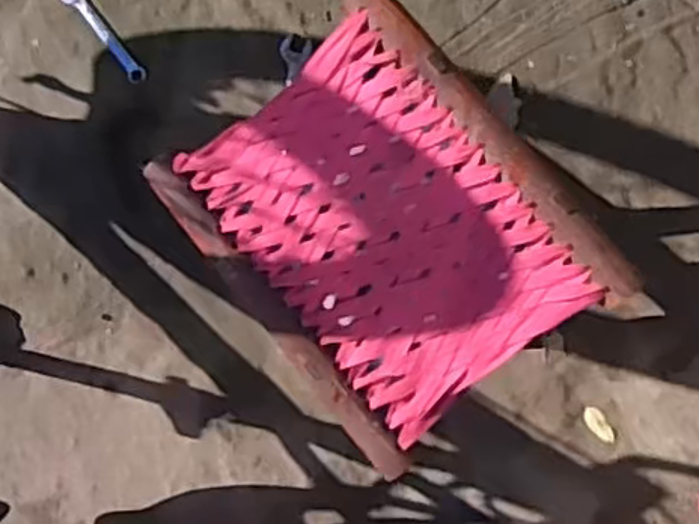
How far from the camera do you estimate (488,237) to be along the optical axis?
728mm

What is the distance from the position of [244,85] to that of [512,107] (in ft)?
0.994

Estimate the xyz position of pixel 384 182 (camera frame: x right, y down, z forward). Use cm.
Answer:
(2.8, -6.4, 73.2)

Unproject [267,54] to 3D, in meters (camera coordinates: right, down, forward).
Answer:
(-0.093, -0.235, 1.015)

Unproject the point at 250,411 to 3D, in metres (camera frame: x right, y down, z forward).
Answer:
(-0.114, 0.171, 1.060)

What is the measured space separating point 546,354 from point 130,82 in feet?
1.834

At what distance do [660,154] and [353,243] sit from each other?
419 mm

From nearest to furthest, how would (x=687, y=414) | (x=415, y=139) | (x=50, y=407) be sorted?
(x=415, y=139) → (x=687, y=414) → (x=50, y=407)

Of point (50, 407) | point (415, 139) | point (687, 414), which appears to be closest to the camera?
point (415, 139)

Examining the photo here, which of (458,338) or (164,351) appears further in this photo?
(164,351)

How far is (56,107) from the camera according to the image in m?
1.030

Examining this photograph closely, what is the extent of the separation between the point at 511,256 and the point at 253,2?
46.2 cm

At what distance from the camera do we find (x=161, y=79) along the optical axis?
3.359 feet

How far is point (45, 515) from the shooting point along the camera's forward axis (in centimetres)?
109.9

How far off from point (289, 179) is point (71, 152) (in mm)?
407

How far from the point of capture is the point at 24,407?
43.02 inches

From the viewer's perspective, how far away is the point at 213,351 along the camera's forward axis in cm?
106.0

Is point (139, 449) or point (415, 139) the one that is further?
point (139, 449)

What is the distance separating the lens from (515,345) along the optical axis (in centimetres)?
73.1

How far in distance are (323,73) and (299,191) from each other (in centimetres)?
9.9

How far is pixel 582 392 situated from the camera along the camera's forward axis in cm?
101.5

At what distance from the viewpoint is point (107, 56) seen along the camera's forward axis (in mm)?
1021

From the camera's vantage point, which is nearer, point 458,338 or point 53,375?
point 458,338
